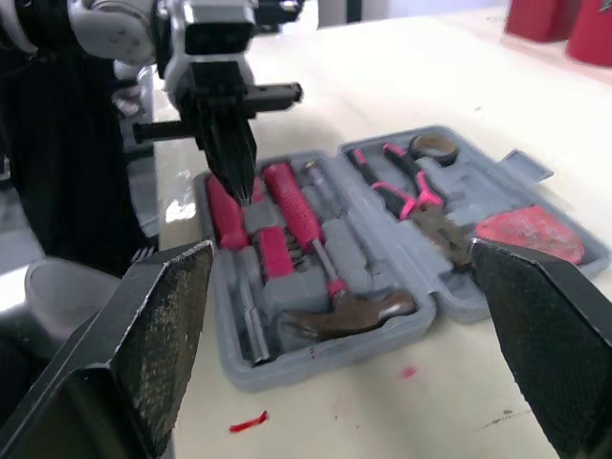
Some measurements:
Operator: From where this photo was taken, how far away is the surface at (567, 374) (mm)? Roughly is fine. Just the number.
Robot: 65
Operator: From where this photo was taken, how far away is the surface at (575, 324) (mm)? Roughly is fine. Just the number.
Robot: 63
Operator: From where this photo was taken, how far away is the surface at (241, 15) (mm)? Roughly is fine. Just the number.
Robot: 215
